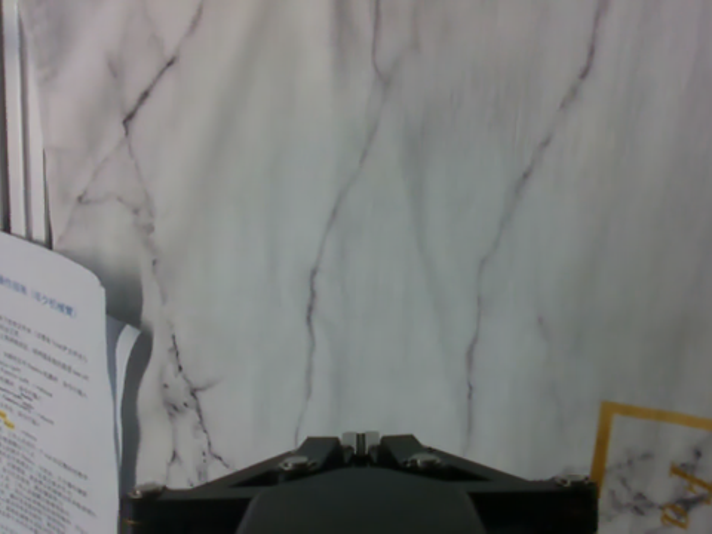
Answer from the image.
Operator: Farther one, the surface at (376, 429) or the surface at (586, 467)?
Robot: the surface at (376, 429)
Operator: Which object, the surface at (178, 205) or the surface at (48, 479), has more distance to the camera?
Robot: the surface at (48, 479)
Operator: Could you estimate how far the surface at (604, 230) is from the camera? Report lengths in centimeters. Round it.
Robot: roughly 27 centimetres
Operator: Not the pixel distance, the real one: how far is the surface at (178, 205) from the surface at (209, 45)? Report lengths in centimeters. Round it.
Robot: roughly 9 centimetres
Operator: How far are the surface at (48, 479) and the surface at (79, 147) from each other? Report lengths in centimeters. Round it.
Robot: roughly 24 centimetres
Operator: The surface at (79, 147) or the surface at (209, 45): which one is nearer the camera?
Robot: the surface at (209, 45)
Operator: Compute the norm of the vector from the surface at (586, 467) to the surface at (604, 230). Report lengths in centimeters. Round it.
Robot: roughly 11 centimetres
